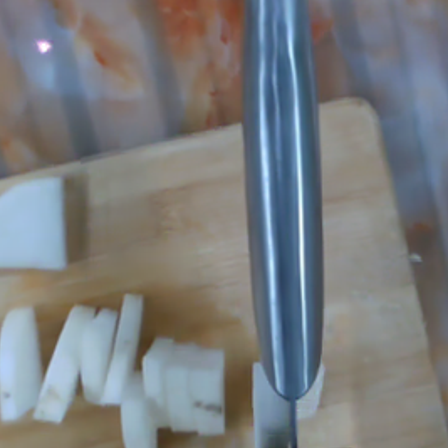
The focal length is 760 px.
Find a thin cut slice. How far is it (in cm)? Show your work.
Position in the image: (62, 373)
Endpoints: (49, 421), (84, 305)
Span in the image = √((84 - 49)² + (421 - 305)²) = 121 px
True span ≈ 4.8 cm
Depth = focal length · true span / span in the image = 760 · 4.8 / 121 = 30.1 cm
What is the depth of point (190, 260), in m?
0.312
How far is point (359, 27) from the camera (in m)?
0.318
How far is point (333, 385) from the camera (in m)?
0.315
